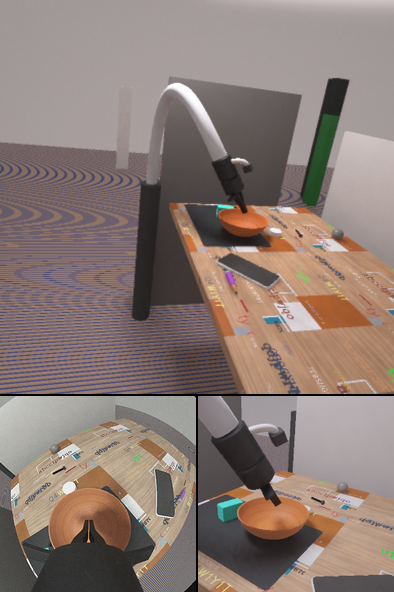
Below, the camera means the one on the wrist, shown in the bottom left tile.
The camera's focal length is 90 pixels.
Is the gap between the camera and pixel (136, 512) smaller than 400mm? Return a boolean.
True
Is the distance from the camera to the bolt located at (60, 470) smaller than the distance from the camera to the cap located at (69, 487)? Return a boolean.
False
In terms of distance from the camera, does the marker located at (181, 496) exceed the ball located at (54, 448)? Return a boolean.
False
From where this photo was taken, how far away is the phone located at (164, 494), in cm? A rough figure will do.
21cm.
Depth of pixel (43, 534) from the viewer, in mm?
194mm.
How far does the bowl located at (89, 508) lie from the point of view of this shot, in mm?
211mm.
